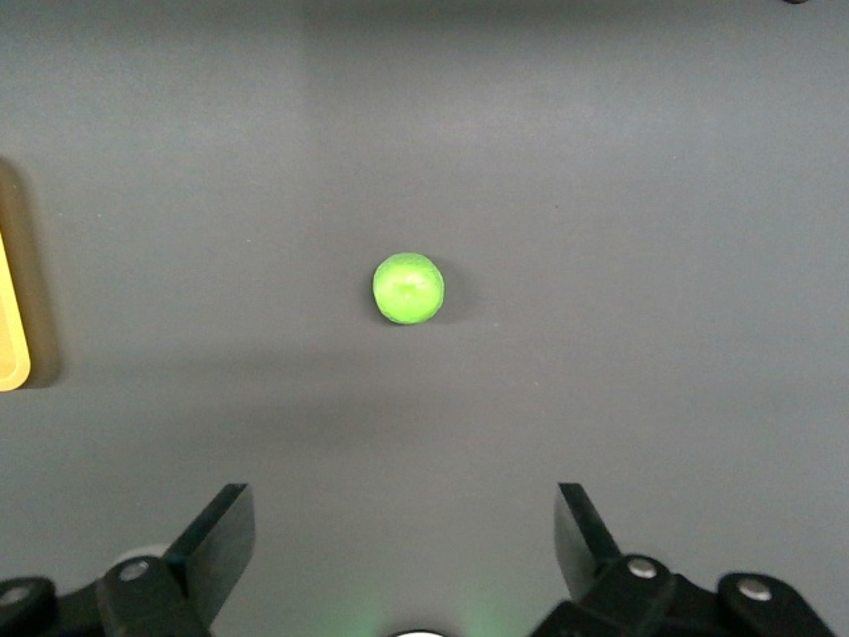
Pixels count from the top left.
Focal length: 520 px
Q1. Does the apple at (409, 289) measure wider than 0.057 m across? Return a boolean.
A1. true

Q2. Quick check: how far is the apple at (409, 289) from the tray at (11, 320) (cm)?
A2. The distance is about 45.1 cm.

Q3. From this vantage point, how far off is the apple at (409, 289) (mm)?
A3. It's roughly 516 mm from the lens.

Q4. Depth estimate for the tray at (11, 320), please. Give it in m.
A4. Roughly 0.569 m.

